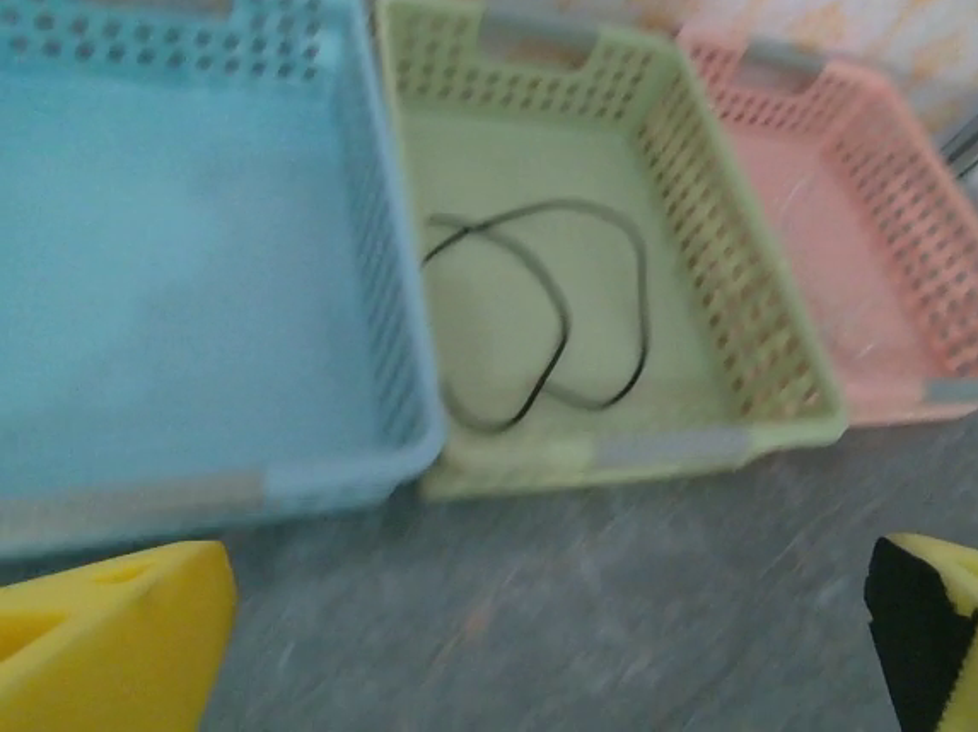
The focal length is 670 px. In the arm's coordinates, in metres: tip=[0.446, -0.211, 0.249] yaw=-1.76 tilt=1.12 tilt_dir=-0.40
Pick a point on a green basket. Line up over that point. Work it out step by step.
Green basket: pixel (518, 108)
Spot straight below the gripper: (333, 720)
Offset right in the image ≈ 0.059 m
Offset up in the image ≈ 0.372 m
Image right, in the arm's axes = (cos(yaw), sin(yaw)) = (cos(-1.76), sin(-1.76)) = (-0.188, -0.982)
Image up, in the arm's axes = (-sin(yaw), cos(yaw)) = (0.982, -0.188)
Move = offset right × image right + offset up × image up = 0.059 × (-0.188, -0.982) + 0.372 × (0.982, -0.188) = (0.354, -0.128) m
Goal = tip + move = (0.446, -0.211) + (0.354, -0.128) = (0.800, -0.339) m
Distance to move = √(0.354² + (-0.128)²) = 0.376 m
Lined up before the move (within 0.02 m)? 0.376 ≥ 0.02, so no
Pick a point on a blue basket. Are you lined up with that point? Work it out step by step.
Blue basket: pixel (217, 357)
Spot straight below the gripper: (333, 720)
Offset right in the image ≈ -0.080 m
Offset up in the image ≈ 0.148 m
Image right, in the arm's axes = (cos(yaw), sin(yaw)) = (cos(-1.76), sin(-1.76)) = (-0.188, -0.982)
Image up, in the arm's axes = (-sin(yaw), cos(yaw)) = (0.982, -0.188)
Move = offset right × image right + offset up × image up = -0.080 × (-0.188, -0.982) + 0.148 × (0.982, -0.188) = (0.160, 0.051) m
Goal = tip + move = (0.446, -0.211) + (0.160, 0.051) = (0.606, -0.160) m
Distance to move = √(0.160² + 0.051²) = 0.168 m
Lined up (within 0.02 m)? 0.168 ≥ 0.02, so no
